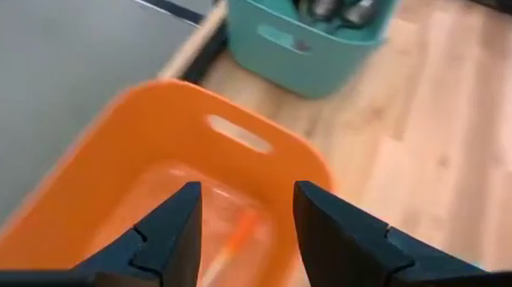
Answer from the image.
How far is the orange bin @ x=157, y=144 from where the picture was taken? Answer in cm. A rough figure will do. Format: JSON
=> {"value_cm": 35}
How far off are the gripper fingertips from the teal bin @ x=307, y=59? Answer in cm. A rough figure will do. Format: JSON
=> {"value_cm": 30}
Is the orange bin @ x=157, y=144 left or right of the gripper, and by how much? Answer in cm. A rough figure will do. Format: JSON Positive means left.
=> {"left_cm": 7}
